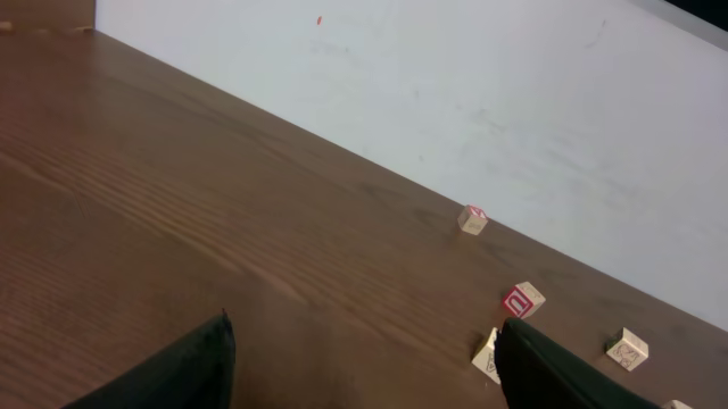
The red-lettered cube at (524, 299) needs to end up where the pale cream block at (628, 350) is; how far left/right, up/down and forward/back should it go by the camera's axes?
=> 12.1 cm to the right, 6.0 cm down, 0.4 cm forward
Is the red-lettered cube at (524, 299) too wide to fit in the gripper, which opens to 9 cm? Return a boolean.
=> false
